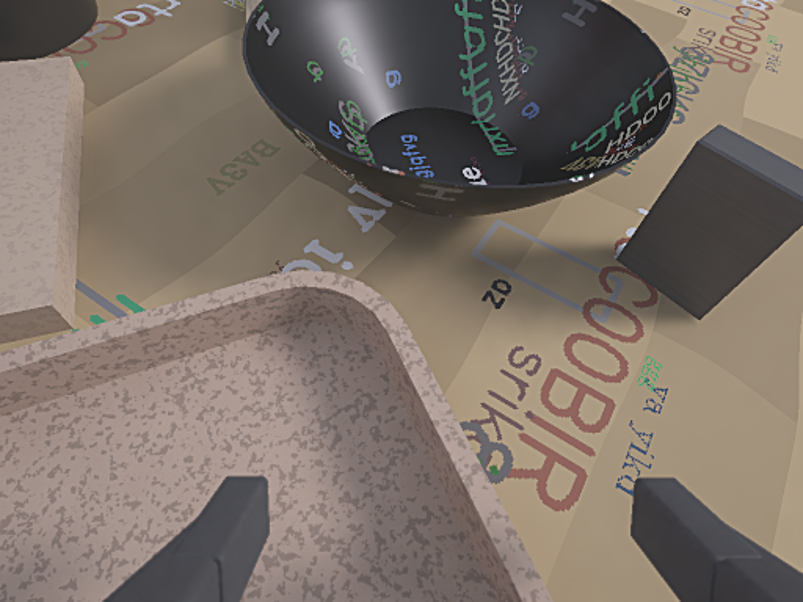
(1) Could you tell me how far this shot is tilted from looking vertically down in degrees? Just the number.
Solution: 35
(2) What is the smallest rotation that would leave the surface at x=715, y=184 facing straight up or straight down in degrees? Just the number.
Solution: 90
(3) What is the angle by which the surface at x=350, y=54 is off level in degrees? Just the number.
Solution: 50
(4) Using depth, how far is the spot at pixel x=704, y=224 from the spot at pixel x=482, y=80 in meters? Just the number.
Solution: 0.12
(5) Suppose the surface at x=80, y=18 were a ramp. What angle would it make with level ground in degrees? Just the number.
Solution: 86
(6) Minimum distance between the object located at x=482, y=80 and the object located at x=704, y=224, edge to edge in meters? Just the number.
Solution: 0.01
